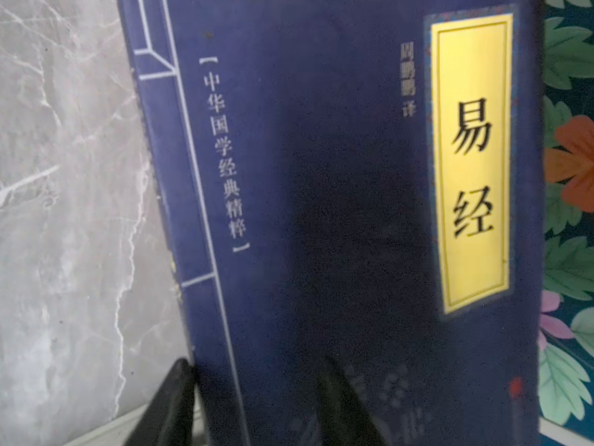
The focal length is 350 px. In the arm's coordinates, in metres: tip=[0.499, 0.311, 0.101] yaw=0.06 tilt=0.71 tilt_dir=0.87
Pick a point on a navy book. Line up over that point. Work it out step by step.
Navy book: at (339, 97)
Going straight down, the gripper lands at: (248, 375)
Error right in the picture ≈ 0.026 m
Error up in the picture ≈ 0.072 m
Picture right, in the arm's axes = (cos(yaw), sin(yaw)) = (cos(0.06), sin(0.06)) = (0.998, 0.060)
Picture up, in the arm's axes = (-sin(yaw), cos(yaw)) = (-0.060, 0.998)
Move = error right · picture right + error up · picture up = 0.026 · (0.998, 0.060) + 0.072 · (-0.060, 0.998) = (0.022, 0.073) m
Target = tip + move = (0.499, 0.311) + (0.022, 0.073) = (0.521, 0.384) m
Distance to move = √(0.022² + 0.073²) = 0.076 m
Lined up before moving (within 0.02 m)? 0.076 ≥ 0.02, so no
